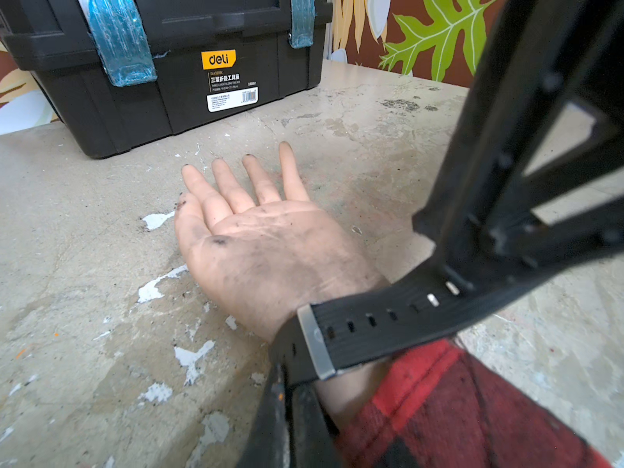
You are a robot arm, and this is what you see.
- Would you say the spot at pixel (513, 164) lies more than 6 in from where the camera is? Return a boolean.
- false
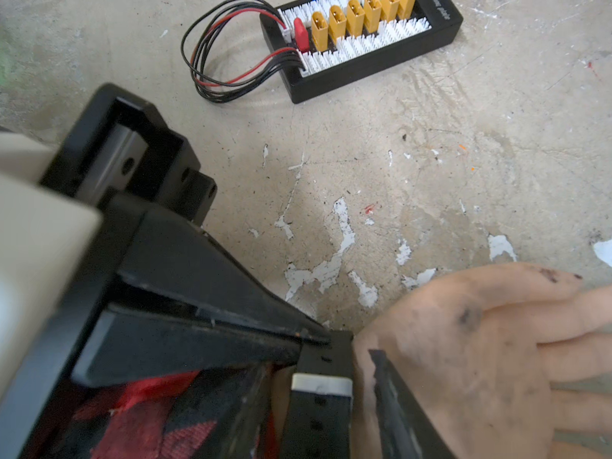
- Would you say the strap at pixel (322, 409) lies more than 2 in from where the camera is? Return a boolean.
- true
